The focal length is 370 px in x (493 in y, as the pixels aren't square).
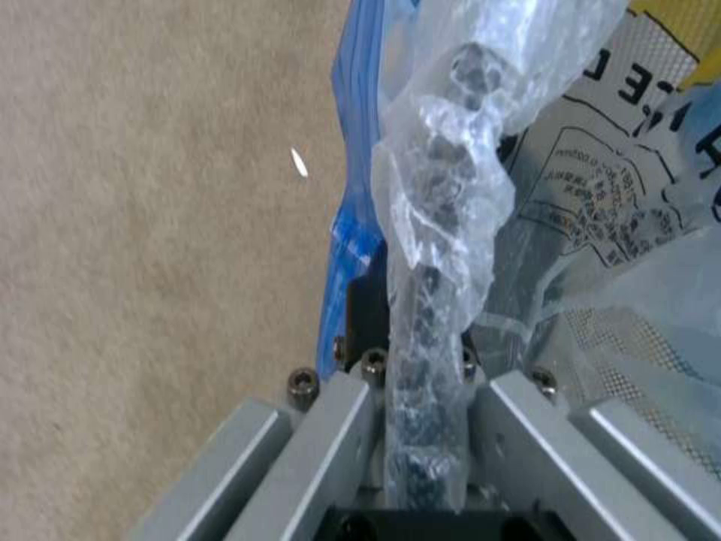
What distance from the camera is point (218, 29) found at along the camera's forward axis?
431mm

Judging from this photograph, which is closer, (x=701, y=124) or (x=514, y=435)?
(x=514, y=435)

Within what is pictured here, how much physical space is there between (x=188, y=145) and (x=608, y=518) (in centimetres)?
45.8

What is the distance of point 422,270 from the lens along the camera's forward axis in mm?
89

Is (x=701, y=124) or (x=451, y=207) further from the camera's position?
(x=701, y=124)

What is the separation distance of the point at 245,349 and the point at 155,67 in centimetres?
27.0

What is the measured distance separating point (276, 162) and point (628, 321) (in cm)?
35.8

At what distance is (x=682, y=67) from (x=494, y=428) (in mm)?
185

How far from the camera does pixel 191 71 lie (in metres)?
0.427

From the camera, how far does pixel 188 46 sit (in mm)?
428

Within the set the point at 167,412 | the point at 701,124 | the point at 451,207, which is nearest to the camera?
the point at 451,207

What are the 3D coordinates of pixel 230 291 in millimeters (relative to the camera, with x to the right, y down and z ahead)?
(-149, 17, 423)

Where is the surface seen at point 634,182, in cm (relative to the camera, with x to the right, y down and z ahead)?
(16.8, -4.1, 22.2)

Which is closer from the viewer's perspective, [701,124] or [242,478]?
[242,478]

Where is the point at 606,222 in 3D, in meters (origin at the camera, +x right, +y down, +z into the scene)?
(0.166, -0.025, 0.246)

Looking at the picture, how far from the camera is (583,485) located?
0.219 feet

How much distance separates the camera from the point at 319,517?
0.230ft

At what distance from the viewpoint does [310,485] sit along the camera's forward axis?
0.069m

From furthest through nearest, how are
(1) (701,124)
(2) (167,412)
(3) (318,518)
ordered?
(2) (167,412)
(1) (701,124)
(3) (318,518)

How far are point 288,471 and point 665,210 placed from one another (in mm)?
253

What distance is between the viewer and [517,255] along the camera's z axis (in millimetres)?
283

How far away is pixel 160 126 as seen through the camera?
1.386 feet

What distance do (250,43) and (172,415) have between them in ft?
1.103
